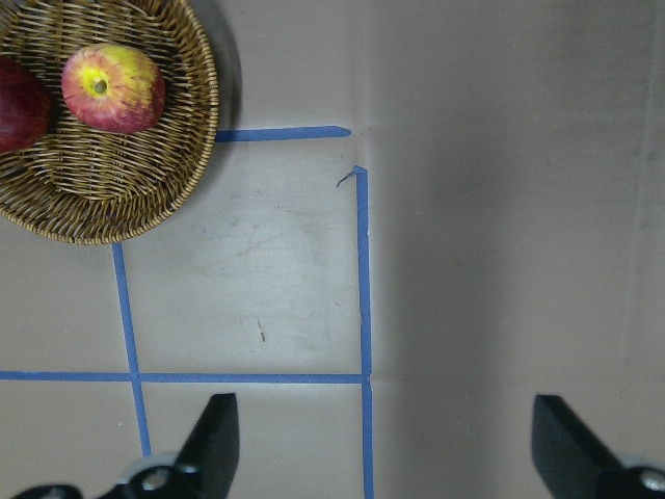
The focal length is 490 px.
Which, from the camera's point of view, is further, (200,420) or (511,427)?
(511,427)

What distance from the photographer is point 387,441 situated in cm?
50.3

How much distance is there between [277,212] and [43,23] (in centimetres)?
26.2

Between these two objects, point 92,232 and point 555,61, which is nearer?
point 555,61

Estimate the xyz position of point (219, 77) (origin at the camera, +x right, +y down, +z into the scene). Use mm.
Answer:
(-106, -150, 423)

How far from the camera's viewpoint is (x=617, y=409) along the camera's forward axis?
0.472m

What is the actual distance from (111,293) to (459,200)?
0.351 m

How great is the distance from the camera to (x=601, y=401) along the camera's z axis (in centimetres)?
47.1

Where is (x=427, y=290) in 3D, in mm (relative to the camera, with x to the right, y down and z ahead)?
(81, 39, 457)

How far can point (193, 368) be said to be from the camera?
50.0cm

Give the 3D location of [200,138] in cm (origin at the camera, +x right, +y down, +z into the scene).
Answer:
(-12.0, -9.4, 41.4)

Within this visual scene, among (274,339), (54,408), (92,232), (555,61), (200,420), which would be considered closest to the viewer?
(200,420)

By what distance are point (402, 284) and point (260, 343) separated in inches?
6.08

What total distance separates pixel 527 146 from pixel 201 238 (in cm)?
30.7

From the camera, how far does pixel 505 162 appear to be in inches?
16.57

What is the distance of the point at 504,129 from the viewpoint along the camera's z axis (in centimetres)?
41.4

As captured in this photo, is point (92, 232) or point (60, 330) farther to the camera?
point (60, 330)

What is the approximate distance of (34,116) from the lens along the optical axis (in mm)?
404

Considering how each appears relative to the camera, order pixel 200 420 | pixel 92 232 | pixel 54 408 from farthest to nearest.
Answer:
pixel 54 408, pixel 92 232, pixel 200 420

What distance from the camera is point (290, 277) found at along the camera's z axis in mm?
465

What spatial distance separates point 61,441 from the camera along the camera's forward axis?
21.18 inches

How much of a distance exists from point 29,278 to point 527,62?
51.0 centimetres

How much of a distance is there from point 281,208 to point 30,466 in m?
0.427
